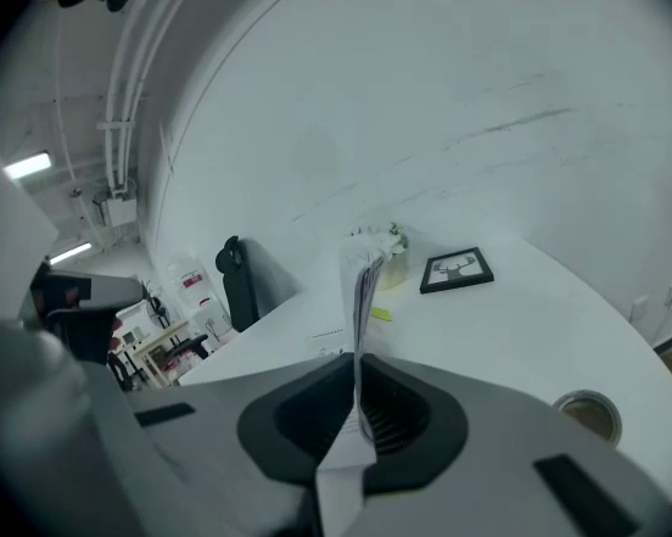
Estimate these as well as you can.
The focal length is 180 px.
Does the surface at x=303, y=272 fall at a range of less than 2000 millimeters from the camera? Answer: yes
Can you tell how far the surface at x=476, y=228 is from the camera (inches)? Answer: 17
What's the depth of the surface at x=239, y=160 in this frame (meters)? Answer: 0.80
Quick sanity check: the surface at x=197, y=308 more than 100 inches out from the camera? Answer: no
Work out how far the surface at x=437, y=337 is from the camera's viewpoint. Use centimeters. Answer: 24
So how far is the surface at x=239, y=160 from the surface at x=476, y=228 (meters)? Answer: 1.06
